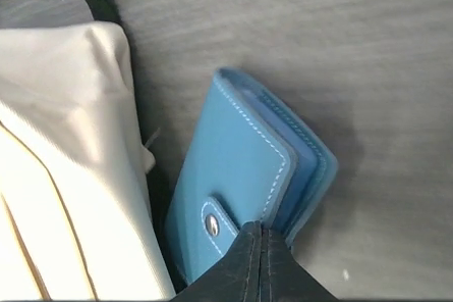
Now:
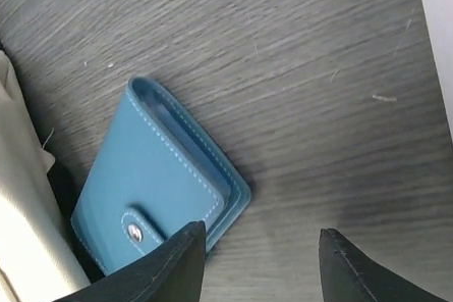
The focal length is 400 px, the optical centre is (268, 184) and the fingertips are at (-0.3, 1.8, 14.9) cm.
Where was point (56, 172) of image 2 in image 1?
[154, 174]
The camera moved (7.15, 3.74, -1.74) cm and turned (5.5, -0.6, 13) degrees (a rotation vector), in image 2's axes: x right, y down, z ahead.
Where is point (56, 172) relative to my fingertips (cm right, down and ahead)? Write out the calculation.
In image 1: (154, 174)
Lens distortion: small
Without the rotation = (154, 174) rotated by (-5.5, 0.6, -13) degrees = (163, 238)
Shift in x = 163 - 56 = 107 px
Pixels from centre = 163 - 268 = -105 px
Depth = (focal length * move right - pixels from centre * move ahead) / shift = (400 * 7.15 - (-105) * (-1.74)) / 107 = (2860 - 182.7) / 107 = 2677.3 / 107 = 25.0 cm
Right of the camera: about -13.4 cm
Down from the camera: about -0.7 cm
From the fingertips = (right, down, depth) - fingertips = (-13.4, -0.7, 25.0) - (-0.3, 1.8, 14.9) = (-13.1, -2.5, 10.1) cm
Between the fingers? no
